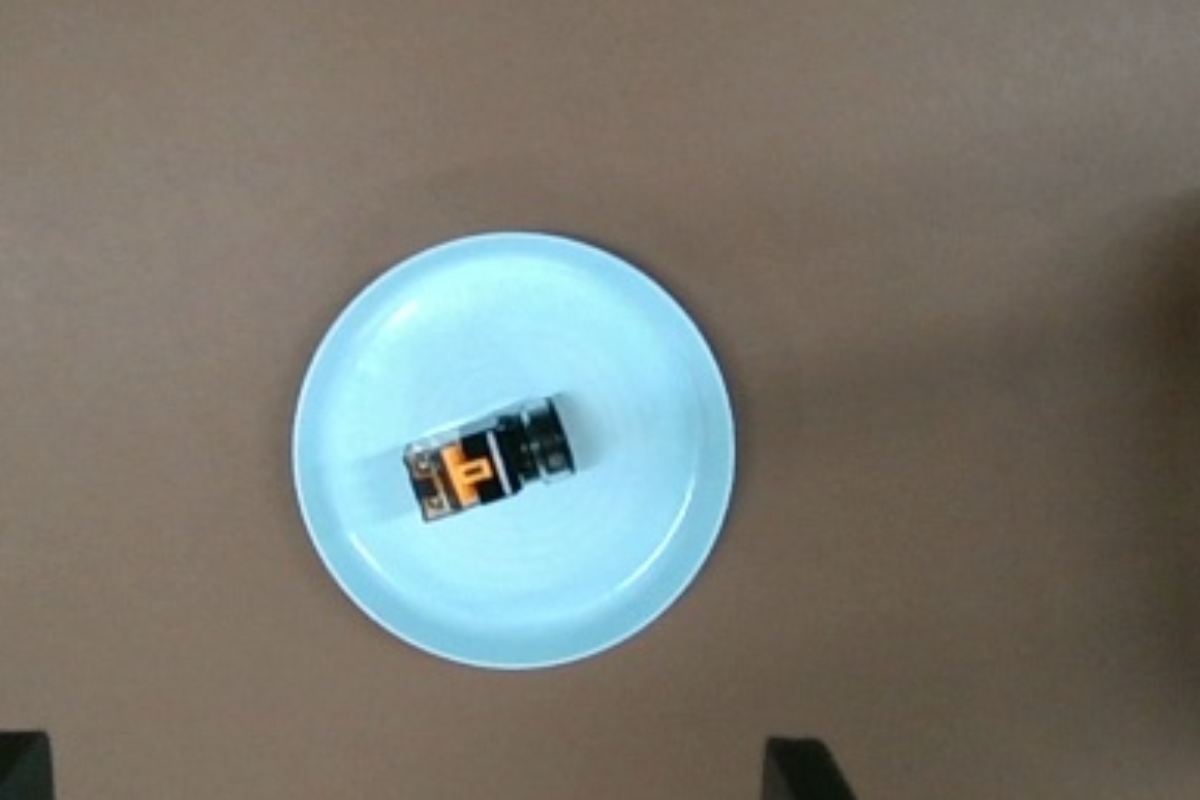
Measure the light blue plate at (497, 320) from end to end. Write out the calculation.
Physical span ≈ 18.3 cm
Endpoints: (296, 451), (733, 451)
Span in pixels = 733 − 296 = 437 px
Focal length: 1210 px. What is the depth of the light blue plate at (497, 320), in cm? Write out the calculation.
Distance = focal length × physical span ÷ span in pixels = 1210 × 18.3 ÷ 437 = 50.7 cm
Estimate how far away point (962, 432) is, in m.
0.514
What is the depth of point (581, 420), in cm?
51.0
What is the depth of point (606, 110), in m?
0.504
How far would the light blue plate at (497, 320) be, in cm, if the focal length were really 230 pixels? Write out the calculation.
Distance = focal length × physical span ÷ span in pixels = 230 × 18.3 ÷ 437 = 9.6 cm
